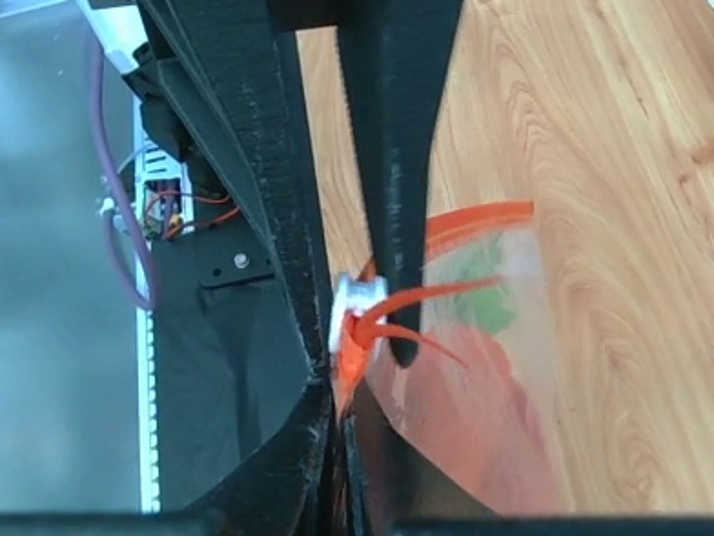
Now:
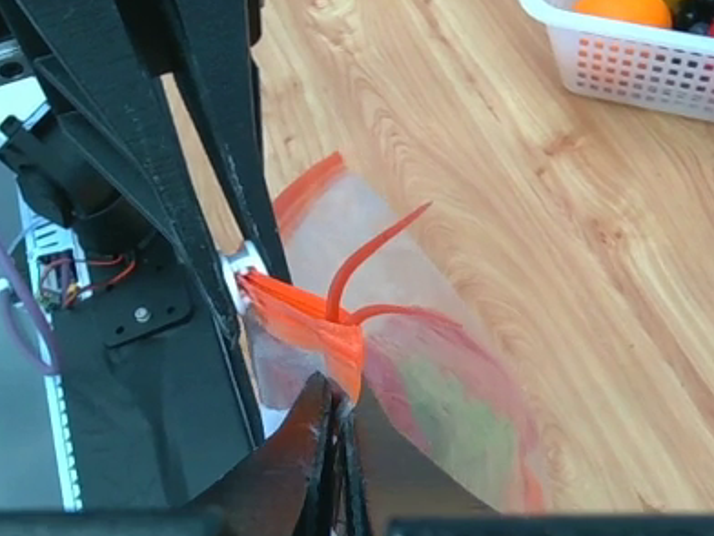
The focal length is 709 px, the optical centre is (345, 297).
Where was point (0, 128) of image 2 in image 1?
[133, 55]
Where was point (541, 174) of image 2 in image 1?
[684, 182]
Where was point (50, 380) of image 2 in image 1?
[141, 309]
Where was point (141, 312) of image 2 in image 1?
[240, 258]
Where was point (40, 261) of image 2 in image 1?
[147, 186]
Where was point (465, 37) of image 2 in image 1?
[625, 15]
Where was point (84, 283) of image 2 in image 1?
[188, 218]
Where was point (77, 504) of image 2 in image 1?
[149, 441]
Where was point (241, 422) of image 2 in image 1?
hidden
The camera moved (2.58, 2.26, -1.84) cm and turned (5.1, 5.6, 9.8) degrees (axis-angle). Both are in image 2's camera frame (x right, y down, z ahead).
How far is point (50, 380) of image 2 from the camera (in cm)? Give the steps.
In image 1: (141, 309)
Lens distortion: small
Without the rotation = (141, 309) rotated by (-5.1, -5.6, -9.8) degrees = (73, 416)
Shift in y = 416 - 380 = 36 px
Pixels from centre = 416 - 297 = 119 px
Depth = (focal length · move down - pixels from centre · move ahead) / shift = (709 · 2.26 - 119 · (-1.84)) / 36 = (1602.34 - (-218.96)) / 36 = 1821.3 / 36 = 50.6 cm
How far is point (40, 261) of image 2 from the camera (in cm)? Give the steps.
In image 1: (147, 186)
Lens distortion: small
Without the rotation = (147, 186) rotated by (-5.1, -5.6, -9.8) degrees = (61, 289)
Shift in y = 289 - 261 = 28 px
Pixels from centre = 289 - 297 = -8 px
Depth = (focal length · move down - pixels from centre · move ahead) / shift = (709 · 2.26 - (-8) · (-1.84)) / 28 = (1602.34 - 14.72) / 28 = 1587.62 / 28 = 56.7 cm
